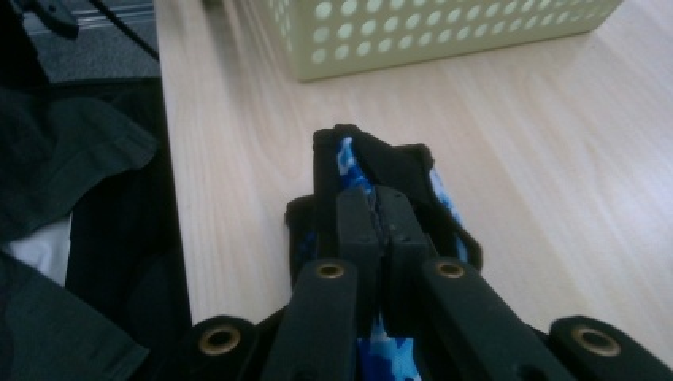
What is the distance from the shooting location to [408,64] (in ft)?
0.814

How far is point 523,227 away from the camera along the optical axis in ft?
0.646

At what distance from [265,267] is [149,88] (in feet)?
0.921

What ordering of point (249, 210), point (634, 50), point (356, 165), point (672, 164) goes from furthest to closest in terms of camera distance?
point (634, 50), point (672, 164), point (249, 210), point (356, 165)

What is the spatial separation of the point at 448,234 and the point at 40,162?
1.081ft

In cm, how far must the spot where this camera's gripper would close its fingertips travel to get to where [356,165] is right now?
1.6

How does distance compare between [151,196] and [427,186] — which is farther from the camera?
[151,196]

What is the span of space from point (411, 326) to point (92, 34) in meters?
1.360

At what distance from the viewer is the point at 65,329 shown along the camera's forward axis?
0.221 meters

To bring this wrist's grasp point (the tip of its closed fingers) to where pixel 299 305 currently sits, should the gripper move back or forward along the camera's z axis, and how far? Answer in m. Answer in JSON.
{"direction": "back", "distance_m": 0.053}

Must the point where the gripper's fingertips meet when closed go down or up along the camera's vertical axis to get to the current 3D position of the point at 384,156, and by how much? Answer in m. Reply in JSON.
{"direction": "up", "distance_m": 0.019}

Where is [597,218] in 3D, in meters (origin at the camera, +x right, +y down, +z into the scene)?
(0.157, 0.017, 0.205)

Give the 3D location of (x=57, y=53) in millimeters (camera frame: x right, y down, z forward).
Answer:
(-827, -408, 1019)

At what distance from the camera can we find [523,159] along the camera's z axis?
0.722 feet

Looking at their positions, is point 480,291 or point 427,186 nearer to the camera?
point 480,291

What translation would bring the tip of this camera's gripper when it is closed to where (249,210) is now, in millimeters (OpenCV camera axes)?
(-55, 4, 72)

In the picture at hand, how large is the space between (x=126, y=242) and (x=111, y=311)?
58 millimetres

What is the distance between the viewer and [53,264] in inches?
9.47

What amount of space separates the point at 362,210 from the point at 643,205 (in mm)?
222

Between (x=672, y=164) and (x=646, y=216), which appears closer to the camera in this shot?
(x=646, y=216)

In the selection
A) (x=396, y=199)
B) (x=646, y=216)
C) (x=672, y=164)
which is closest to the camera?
(x=396, y=199)

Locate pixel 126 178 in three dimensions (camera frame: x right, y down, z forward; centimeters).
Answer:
(-17.9, -1.0, 29.2)

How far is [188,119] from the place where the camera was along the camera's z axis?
0.209m

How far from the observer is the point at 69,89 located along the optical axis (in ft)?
1.254

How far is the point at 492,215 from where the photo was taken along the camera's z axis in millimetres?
199

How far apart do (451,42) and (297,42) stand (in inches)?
4.36

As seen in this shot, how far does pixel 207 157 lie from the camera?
0.197 metres
